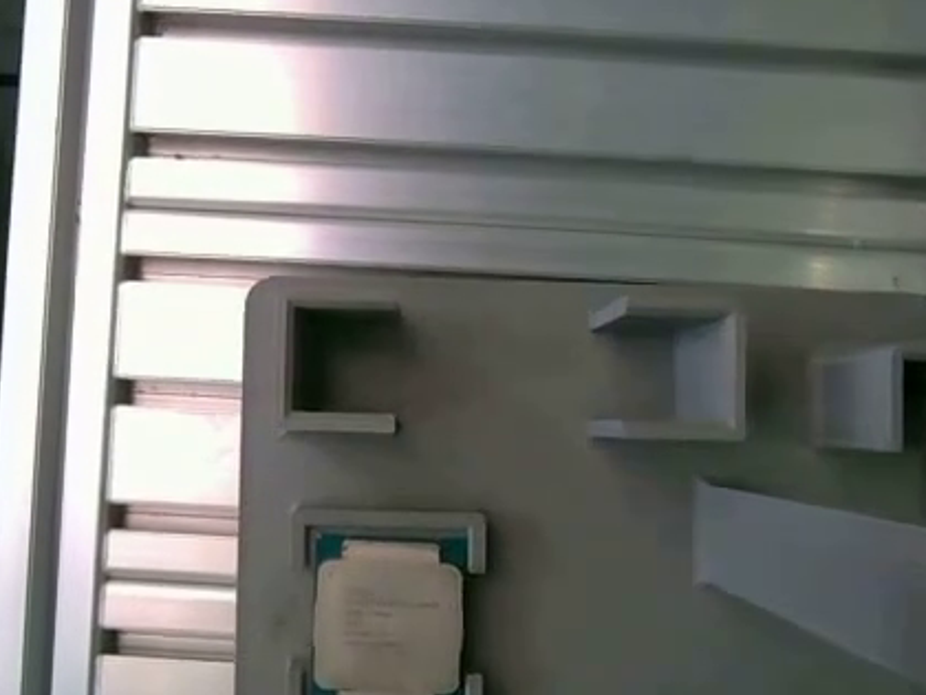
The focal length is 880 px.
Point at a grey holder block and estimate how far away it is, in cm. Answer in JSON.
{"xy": [680, 338], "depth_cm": 26.8}
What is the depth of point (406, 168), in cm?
28.3
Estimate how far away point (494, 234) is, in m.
0.28
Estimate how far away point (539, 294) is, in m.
0.27
